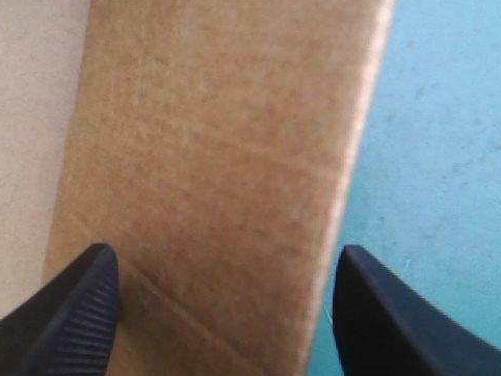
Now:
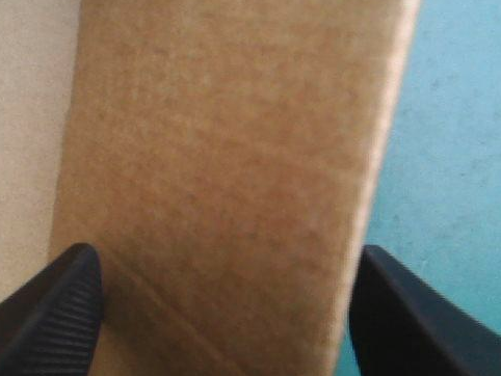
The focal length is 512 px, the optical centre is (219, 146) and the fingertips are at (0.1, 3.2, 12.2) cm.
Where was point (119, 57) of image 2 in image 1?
[121, 66]
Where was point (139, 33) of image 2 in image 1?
[142, 44]
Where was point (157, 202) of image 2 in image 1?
[154, 199]
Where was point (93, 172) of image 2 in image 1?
[93, 174]
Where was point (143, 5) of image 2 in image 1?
[146, 18]
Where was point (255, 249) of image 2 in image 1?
[244, 238]
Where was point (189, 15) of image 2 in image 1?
[188, 27]
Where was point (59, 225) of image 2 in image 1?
[59, 225]
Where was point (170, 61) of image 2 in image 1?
[170, 70]
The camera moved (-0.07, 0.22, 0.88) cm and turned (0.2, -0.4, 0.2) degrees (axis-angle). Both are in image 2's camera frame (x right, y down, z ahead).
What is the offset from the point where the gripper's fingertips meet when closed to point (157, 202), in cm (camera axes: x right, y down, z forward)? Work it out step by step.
In image 1: (154, 199)
Lens distortion: small
Corrected for the turn = (154, 199) rotated by (-0.2, 0.4, -0.2) degrees = (158, 201)
Disparity in x = 158 − 157 = 1 px, too small to triangulate
Depth ≈ 11.6 cm
Right of the camera = (x − centre x) × depth ÷ focal length = (157 − 219) × 11.6 ÷ 512 = -1.4 cm
Down from the camera = (y − centre y) × depth ÷ focal length = (202 − 146) × 11.6 ÷ 512 = 1.3 cm
Offset = (right, down, depth) − fingertips = (-1.4, 1.3, 11.6) − (0.1, 3.2, 12.2) = (-1.5, -1.9, -0.6) cm
If I closed now, would that point be between the fingertips? no
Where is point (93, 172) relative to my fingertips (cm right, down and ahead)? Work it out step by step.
In image 1: (93, 174)
Lens distortion: small
Corrected for the turn = (93, 174) rotated by (-0.2, 0.4, -0.2) degrees = (97, 176)
Disparity in x = 97 − 93 = 4 px, too small to triangulate
Depth ≈ 15.0 cm
Right of the camera = (x − centre x) × depth ÷ focal length = (93 − 219) × 15.0 ÷ 512 = -3.7 cm
Down from the camera = (y − centre y) × depth ÷ focal length = (172 − 146) × 15.0 ÷ 512 = 0.8 cm
Offset = (right, down, depth) − fingertips = (-3.7, 0.8, 15.0) − (0.1, 3.2, 12.2) = (-3.8, -2.4, 2.8) cm
If I closed now, would that point be between the fingertips? no
